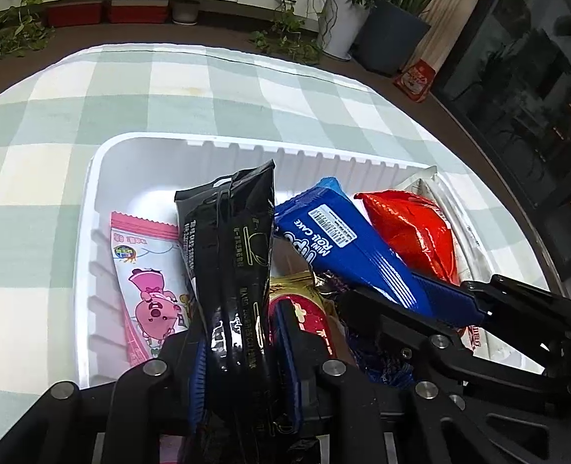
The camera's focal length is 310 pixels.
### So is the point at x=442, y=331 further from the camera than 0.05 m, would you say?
yes

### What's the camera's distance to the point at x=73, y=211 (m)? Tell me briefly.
0.152 m or so.

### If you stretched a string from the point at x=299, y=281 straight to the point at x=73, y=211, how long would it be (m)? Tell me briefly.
Straight line: 0.138 m.

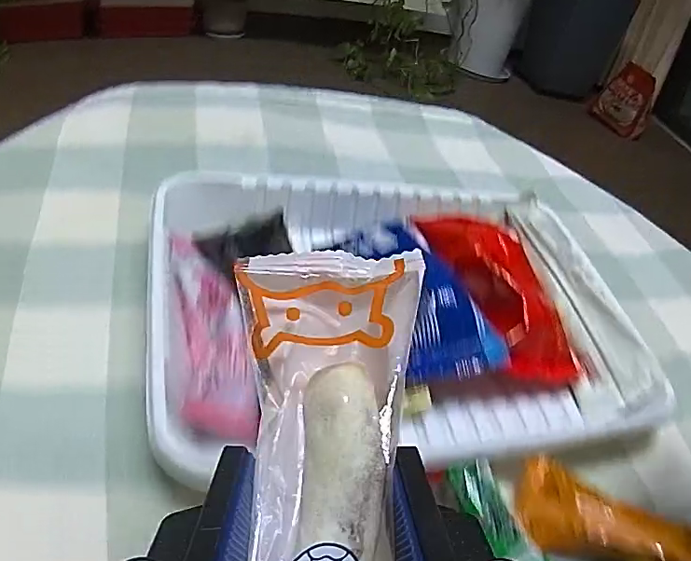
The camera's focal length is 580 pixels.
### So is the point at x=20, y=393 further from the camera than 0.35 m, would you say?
no

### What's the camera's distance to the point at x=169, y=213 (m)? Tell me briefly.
0.348 m or so.

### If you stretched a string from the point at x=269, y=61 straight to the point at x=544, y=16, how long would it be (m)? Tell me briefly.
Straight line: 1.204 m.

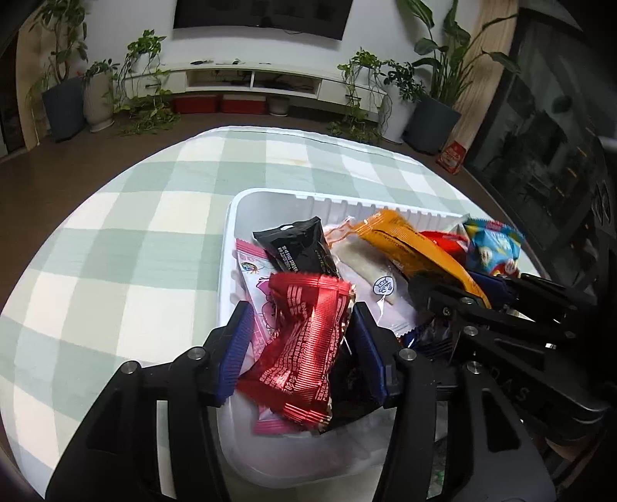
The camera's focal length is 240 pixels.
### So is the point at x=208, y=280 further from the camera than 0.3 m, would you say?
no

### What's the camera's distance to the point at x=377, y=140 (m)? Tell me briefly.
1.832 m or so.

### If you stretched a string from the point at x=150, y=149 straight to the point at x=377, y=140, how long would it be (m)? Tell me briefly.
Straight line: 1.745 m.

